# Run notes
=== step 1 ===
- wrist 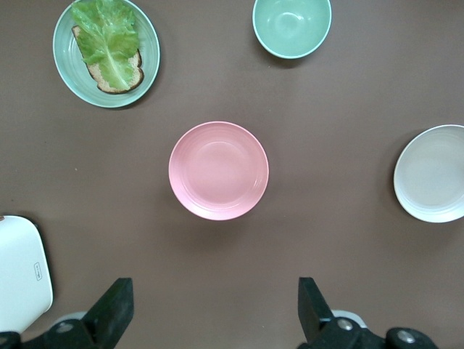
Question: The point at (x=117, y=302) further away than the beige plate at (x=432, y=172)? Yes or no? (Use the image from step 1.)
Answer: No

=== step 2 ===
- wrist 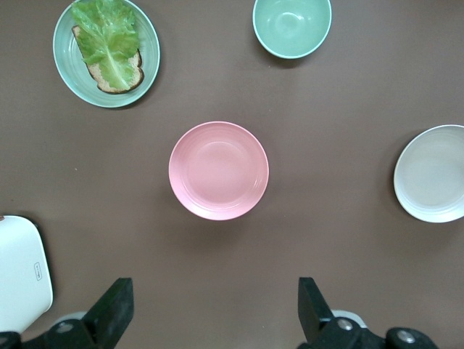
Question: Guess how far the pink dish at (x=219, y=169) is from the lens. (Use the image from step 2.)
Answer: The pink dish at (x=219, y=169) sits 22.7 in from the camera.

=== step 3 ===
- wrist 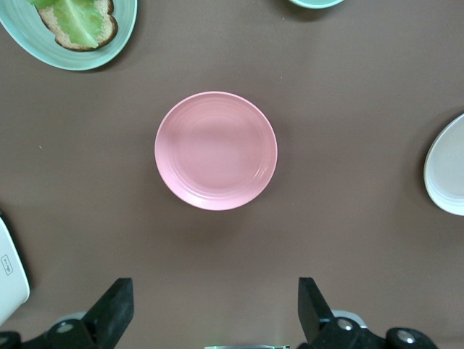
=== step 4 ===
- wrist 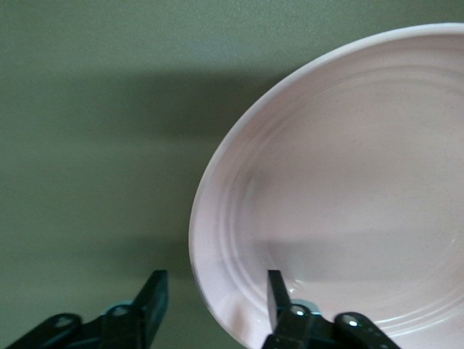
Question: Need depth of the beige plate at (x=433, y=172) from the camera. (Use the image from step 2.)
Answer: The estimated depth of the beige plate at (x=433, y=172) from the camera is 22.2 in.

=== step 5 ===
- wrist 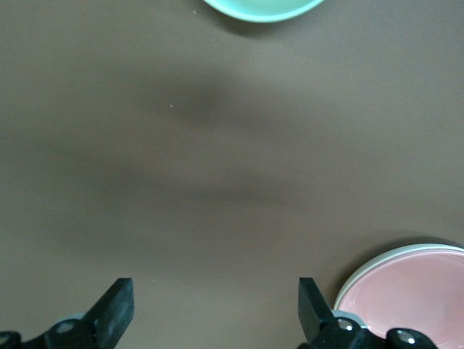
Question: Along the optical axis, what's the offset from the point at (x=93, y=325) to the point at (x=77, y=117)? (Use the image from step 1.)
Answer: Along the depth axis, the point at (x=77, y=117) lies beyond the point at (x=93, y=325) by 17.9 in.

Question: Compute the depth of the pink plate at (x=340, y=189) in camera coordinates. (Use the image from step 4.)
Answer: The distance from the camera to the pink plate at (x=340, y=189) comes out to 5.8 in.

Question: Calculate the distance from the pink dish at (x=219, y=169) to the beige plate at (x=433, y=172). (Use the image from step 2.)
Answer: Straight-line distance, the pink dish at (x=219, y=169) to the beige plate at (x=433, y=172): 17.0 in.

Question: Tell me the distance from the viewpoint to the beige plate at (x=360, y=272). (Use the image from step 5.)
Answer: From where the picture was taken, the beige plate at (x=360, y=272) is about 12.4 in away.

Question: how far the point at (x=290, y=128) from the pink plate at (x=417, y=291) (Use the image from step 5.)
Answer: From the point at (x=290, y=128) to the pink plate at (x=417, y=291) it is 10.3 in.

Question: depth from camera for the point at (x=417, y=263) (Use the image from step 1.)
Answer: The depth of the point at (x=417, y=263) is 23.9 in.

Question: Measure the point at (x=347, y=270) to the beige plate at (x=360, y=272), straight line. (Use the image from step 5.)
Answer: The distance of the point at (x=347, y=270) from the beige plate at (x=360, y=272) is about 1.1 in.

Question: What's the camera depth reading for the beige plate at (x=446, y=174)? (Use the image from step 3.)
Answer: Seen from the camera, the beige plate at (x=446, y=174) lies at a depth of 19.0 in.

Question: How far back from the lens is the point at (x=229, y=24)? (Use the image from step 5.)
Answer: The estimated depth of the point at (x=229, y=24) from the camera is 9.5 in.

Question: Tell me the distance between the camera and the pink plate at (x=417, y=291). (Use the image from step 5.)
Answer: The camera is separated from the pink plate at (x=417, y=291) by 13.5 in.

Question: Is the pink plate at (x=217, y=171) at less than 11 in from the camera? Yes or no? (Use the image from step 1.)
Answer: No

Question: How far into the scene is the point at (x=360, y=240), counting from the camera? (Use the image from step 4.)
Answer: Along the camera's viewing axis, the point at (x=360, y=240) is 6.3 in out.

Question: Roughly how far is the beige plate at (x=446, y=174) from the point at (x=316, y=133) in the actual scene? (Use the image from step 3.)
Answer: Taking depth into account, the beige plate at (x=446, y=174) and the point at (x=316, y=133) are 9.5 in apart.

